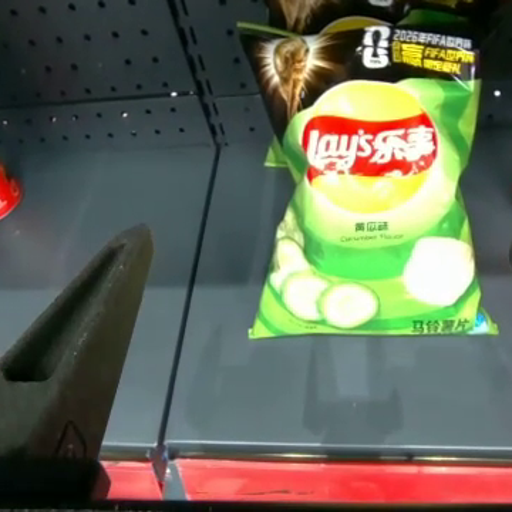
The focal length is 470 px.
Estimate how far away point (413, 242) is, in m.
0.27
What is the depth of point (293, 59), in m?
0.27
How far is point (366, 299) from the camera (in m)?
0.29
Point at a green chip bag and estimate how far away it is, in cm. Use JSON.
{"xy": [369, 87], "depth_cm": 26.2}
